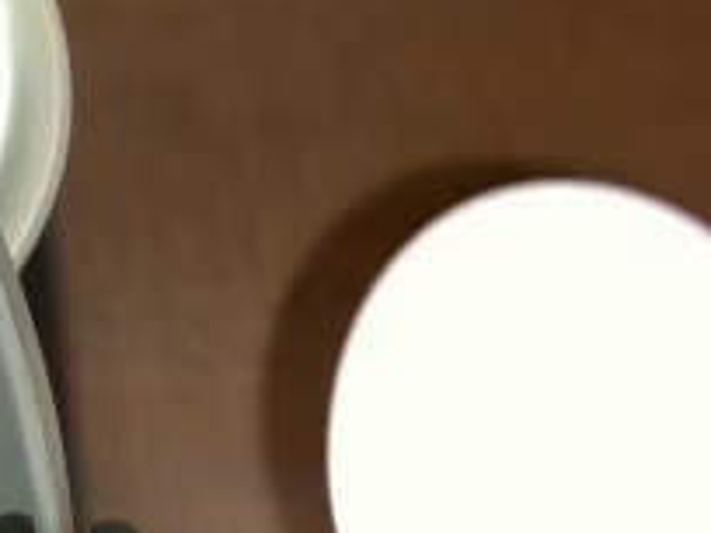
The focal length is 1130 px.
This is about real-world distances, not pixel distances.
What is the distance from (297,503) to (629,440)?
0.390 ft

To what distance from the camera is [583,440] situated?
0.409 metres

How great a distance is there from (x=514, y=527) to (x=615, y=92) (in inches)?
6.47

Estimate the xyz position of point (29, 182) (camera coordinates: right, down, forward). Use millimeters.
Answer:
(-95, -24, 322)

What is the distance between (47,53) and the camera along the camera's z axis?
324mm

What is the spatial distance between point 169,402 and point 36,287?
5.4 cm

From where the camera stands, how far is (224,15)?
38.9 centimetres

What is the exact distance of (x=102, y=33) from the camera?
0.369m

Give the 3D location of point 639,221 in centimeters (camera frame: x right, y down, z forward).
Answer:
(8.9, -1.6, 40.8)

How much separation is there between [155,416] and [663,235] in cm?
18.1

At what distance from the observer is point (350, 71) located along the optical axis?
1.329ft

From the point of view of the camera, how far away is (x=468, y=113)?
0.421 metres

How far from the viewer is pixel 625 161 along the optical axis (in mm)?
444

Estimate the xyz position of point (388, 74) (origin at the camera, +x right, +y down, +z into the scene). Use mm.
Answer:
(10, -68, 411)

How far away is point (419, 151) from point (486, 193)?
2.7 cm

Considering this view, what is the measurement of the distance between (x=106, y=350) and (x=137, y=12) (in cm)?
11.6

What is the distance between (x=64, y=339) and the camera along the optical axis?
1.126 feet

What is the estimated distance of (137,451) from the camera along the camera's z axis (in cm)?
34.6
